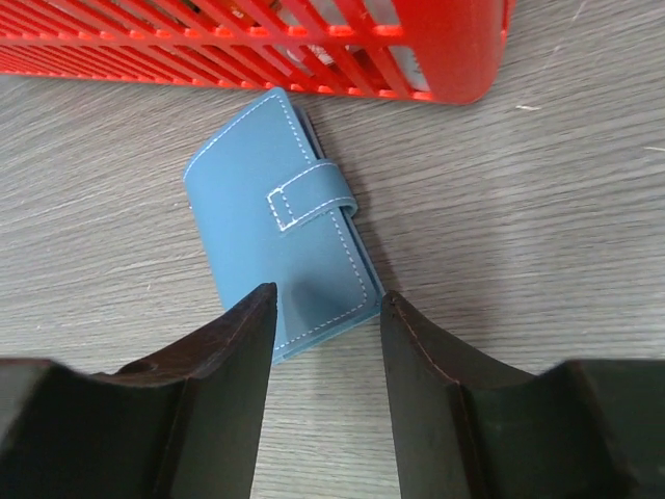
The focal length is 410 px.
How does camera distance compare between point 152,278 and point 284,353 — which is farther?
point 152,278

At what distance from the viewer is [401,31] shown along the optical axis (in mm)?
106

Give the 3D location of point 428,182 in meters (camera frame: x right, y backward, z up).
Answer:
(0.039, -0.167, 0.027)

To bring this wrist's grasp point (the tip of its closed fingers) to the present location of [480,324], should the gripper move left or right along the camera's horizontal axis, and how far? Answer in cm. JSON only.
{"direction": "right", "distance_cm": 5.8}

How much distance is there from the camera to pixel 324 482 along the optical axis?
0.171 metres

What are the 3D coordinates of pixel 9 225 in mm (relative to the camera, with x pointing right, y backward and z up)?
(-242, -300, 18)

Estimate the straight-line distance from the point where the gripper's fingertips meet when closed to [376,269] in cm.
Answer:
3.2

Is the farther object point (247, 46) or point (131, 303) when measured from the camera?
point (131, 303)

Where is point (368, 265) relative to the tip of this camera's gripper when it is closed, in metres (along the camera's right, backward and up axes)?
(0.015, -0.002, 0.012)

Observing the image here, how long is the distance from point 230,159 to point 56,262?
173mm

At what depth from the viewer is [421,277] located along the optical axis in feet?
0.536

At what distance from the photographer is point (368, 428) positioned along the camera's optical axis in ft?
0.543

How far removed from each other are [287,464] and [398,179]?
0.134m

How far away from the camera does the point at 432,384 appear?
0.073 metres

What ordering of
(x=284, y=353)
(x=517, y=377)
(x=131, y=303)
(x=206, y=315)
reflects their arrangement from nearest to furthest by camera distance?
(x=517, y=377), (x=284, y=353), (x=206, y=315), (x=131, y=303)

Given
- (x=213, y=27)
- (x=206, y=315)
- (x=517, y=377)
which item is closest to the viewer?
(x=517, y=377)

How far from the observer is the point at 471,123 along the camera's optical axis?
0.162m

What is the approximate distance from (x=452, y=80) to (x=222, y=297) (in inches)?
4.98

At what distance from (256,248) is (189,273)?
0.216 ft

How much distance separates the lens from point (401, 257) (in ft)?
0.552

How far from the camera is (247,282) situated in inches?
6.80

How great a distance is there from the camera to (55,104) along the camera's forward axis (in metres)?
0.293

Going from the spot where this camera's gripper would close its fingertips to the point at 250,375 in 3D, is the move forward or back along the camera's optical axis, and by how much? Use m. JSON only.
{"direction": "back", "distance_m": 0.041}

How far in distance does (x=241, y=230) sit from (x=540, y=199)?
0.390 feet

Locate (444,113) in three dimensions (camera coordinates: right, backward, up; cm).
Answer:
(4.5, -16.7, 5.6)

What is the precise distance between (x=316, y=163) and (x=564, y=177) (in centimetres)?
9.1
